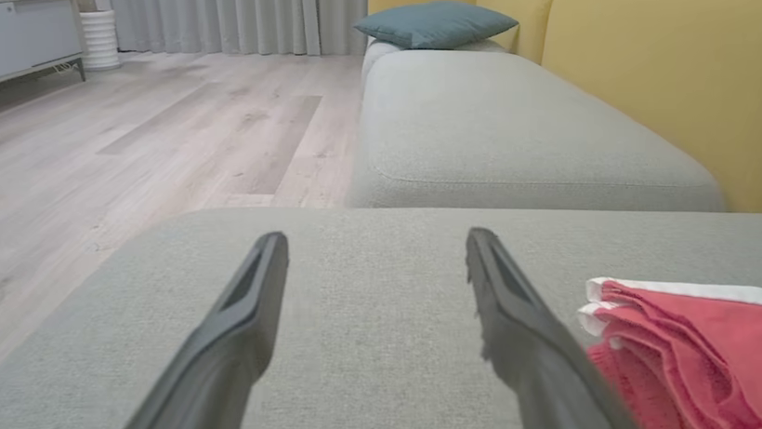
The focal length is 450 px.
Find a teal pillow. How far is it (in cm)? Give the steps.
Position in the image: (435, 24)
Edges: (354, 25), (518, 25)
Span in the image = 518 − 354 = 164 px
True span ≈ 66.1 cm
Depth = focal length × true span / span in the image = 450 × 66.1 / 164 = 181.4 cm
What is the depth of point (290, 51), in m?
3.71
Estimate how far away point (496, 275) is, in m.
0.09
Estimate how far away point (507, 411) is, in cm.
25.4
